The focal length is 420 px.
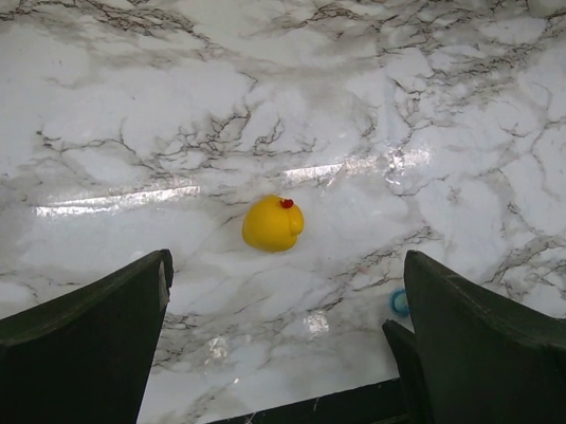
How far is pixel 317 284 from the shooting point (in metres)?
0.324

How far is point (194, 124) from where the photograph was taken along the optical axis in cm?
31.4

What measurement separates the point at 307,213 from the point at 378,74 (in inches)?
5.29

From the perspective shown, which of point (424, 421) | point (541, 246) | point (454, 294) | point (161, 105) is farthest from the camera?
point (541, 246)

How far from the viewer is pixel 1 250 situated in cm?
28.4

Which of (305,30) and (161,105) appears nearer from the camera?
(161,105)

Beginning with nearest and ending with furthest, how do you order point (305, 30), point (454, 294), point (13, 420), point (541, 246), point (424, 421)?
point (13, 420) → point (454, 294) → point (424, 421) → point (305, 30) → point (541, 246)

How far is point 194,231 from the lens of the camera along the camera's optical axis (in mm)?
309

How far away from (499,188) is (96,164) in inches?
13.14

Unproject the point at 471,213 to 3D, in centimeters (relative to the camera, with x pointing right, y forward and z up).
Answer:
(16.6, 35.5, -0.1)

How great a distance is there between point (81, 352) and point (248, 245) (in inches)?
8.78

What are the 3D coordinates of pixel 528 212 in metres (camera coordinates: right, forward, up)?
(0.226, 0.367, 0.000)

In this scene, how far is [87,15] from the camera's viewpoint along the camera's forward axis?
305mm

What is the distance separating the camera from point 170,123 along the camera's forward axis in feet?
1.021

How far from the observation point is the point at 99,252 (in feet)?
0.970

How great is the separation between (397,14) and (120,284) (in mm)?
341

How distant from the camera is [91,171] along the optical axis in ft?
0.979

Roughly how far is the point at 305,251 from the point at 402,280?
0.087 metres

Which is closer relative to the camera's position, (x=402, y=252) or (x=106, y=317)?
(x=106, y=317)

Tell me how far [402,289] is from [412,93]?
0.549 ft

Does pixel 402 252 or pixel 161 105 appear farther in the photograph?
pixel 402 252

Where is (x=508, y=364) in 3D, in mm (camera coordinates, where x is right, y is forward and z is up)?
(41, 72, -27)

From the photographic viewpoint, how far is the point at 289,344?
317 mm
